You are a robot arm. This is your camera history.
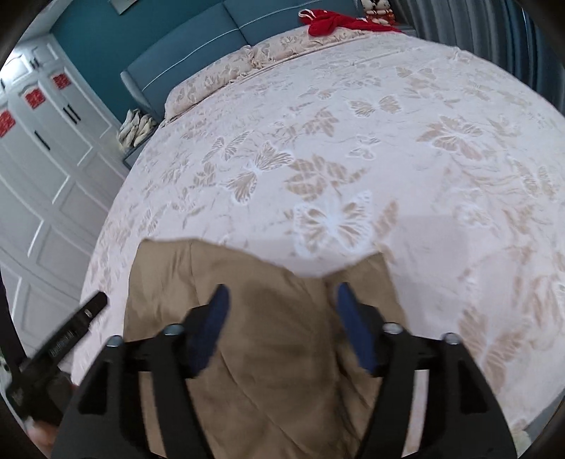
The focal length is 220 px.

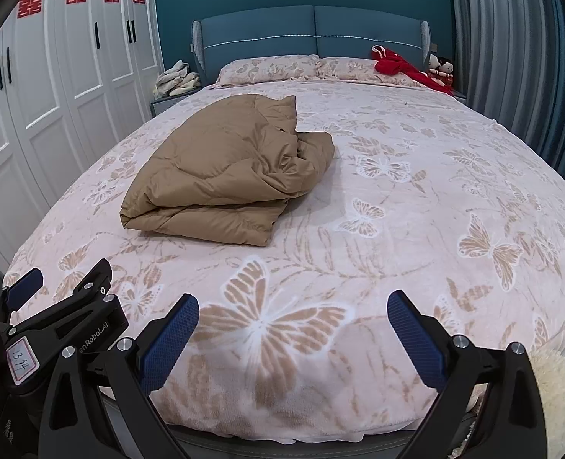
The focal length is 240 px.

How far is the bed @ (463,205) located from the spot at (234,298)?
Around 362 mm
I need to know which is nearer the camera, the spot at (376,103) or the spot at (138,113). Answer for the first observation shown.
The spot at (376,103)
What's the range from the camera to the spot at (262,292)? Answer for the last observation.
Around 231 mm
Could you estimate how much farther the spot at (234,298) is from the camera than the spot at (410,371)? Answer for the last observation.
Around 72 mm
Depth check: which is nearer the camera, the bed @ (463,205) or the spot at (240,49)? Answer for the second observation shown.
The bed @ (463,205)
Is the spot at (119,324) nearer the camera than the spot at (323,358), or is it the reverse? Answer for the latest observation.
The spot at (119,324)
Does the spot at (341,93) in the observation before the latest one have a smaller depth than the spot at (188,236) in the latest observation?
Nope
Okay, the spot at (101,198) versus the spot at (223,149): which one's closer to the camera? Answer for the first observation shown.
The spot at (223,149)
